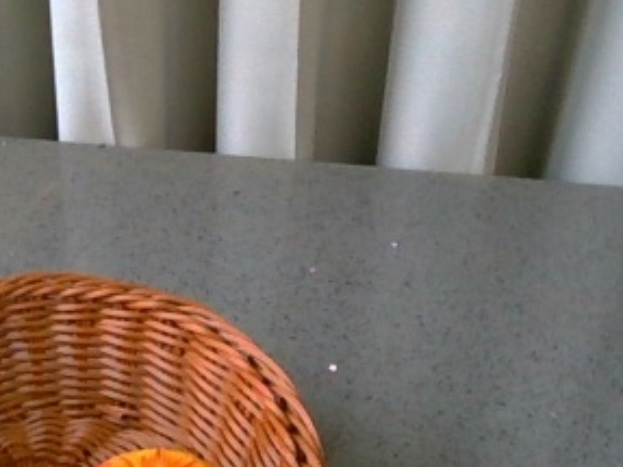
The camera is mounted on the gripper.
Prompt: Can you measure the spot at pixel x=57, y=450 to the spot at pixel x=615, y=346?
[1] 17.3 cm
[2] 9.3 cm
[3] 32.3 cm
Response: [3] 32.3 cm

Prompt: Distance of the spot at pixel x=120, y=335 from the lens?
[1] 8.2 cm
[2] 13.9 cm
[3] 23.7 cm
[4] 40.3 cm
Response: [4] 40.3 cm

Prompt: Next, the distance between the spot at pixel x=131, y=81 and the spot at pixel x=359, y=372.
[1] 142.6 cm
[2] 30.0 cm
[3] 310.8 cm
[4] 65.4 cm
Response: [2] 30.0 cm

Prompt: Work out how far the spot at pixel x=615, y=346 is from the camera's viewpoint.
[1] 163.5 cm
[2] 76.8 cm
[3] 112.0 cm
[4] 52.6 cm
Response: [4] 52.6 cm

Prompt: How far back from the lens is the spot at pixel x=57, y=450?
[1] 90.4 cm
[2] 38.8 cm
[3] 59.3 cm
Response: [2] 38.8 cm

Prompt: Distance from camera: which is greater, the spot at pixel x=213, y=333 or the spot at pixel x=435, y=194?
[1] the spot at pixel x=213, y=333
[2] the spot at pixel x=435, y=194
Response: [2] the spot at pixel x=435, y=194

